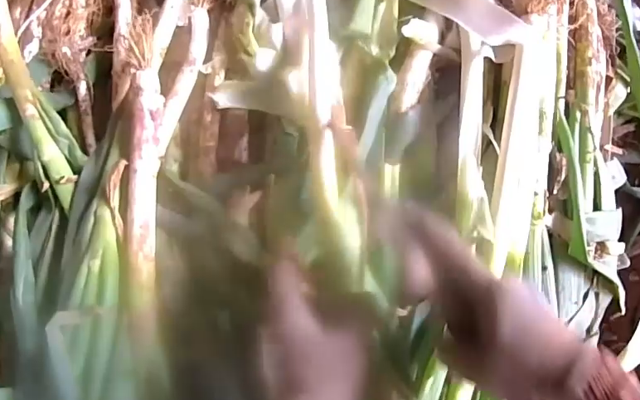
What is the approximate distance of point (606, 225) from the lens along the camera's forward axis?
53.5 centimetres

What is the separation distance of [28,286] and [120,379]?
14.5cm

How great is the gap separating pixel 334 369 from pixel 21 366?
1.061ft

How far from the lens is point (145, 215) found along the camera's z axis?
1.405 feet

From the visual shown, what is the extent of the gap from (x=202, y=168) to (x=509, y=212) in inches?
11.87

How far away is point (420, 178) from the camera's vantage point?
518mm

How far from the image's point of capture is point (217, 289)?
48.2 cm

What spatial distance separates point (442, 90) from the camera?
0.533 meters

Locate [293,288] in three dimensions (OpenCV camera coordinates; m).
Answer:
(-0.020, 0.064, 0.372)

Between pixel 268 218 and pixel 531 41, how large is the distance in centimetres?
32.5

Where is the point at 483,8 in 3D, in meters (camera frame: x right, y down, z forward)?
(0.161, -0.202, 0.482)

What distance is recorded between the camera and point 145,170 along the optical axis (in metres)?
0.430

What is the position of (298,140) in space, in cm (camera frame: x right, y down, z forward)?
(-2.1, -5.7, 48.1)

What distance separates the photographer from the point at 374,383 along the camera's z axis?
0.360m

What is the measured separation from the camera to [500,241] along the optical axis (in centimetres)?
44.6

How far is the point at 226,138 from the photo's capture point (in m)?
0.508
